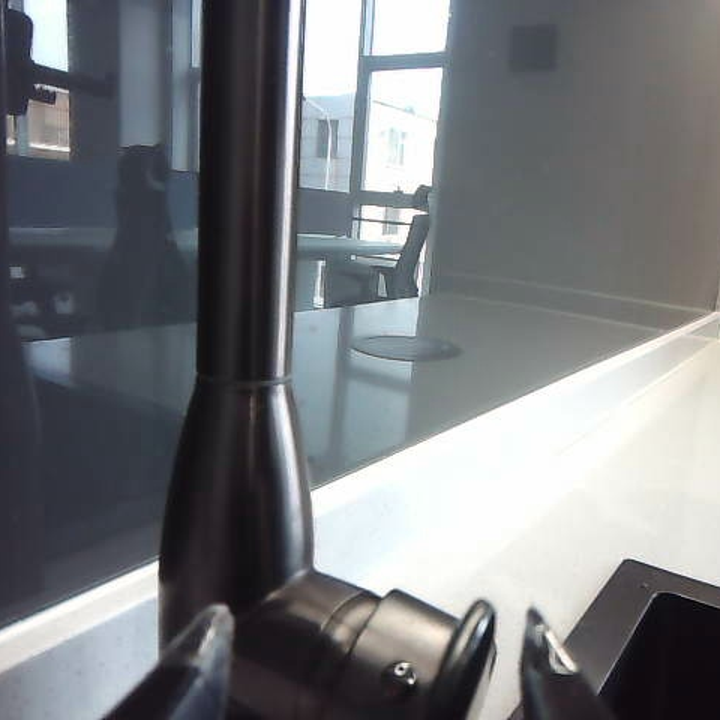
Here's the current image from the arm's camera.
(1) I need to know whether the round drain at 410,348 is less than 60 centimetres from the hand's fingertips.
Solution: yes
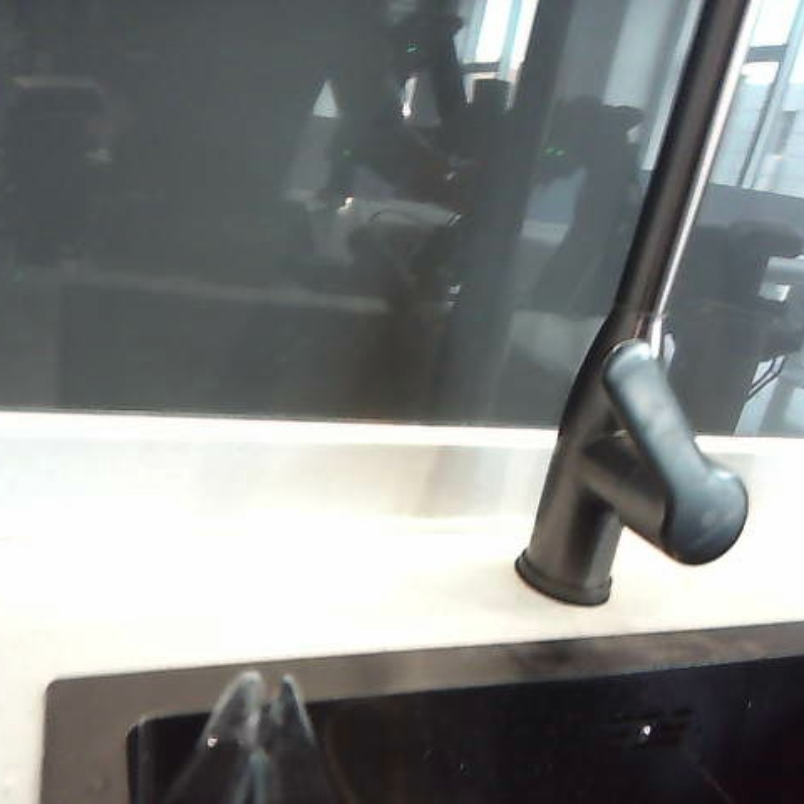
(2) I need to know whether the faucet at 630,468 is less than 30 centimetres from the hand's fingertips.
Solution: yes
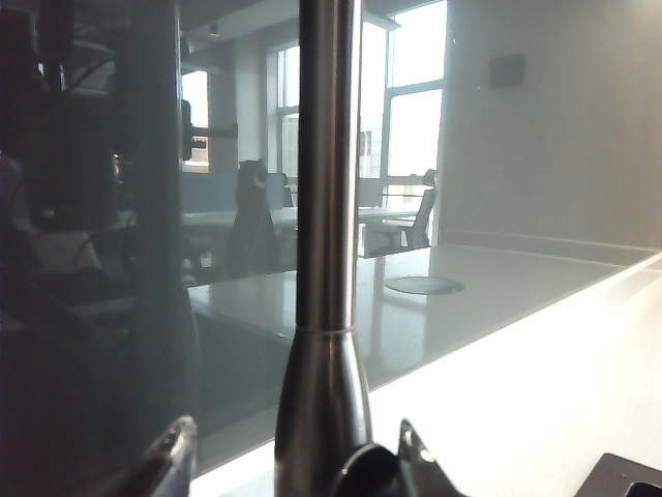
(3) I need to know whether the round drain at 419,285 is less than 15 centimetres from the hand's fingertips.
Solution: no
